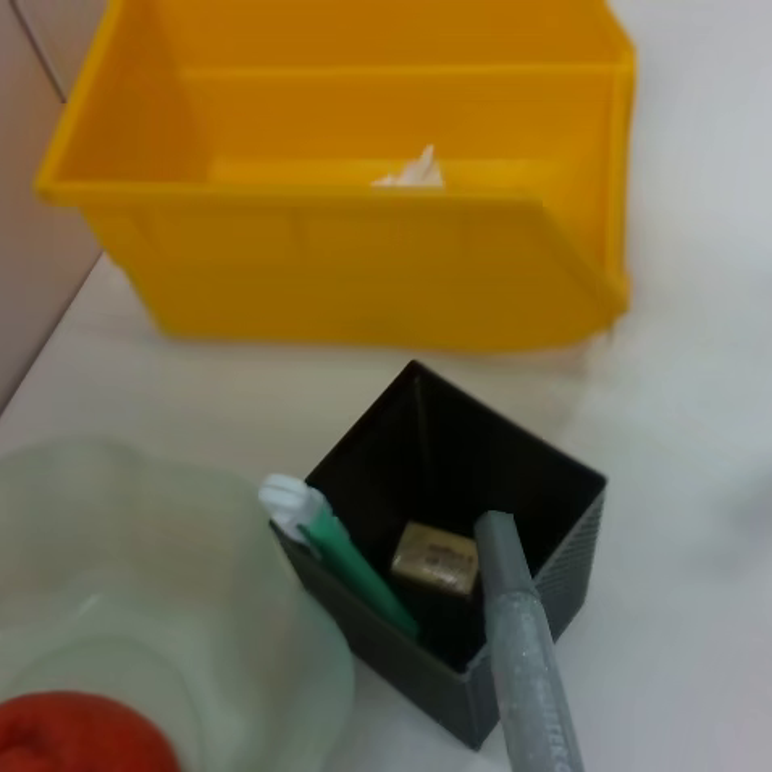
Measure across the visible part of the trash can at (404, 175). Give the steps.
Physical size ≈ 23.2 cm
Endpoints: (39, 175), (625, 175)
Size in pixels = 625 - 39 = 586 px
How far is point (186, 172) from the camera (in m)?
0.488
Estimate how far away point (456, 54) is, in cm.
43.5
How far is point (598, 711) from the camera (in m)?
0.355
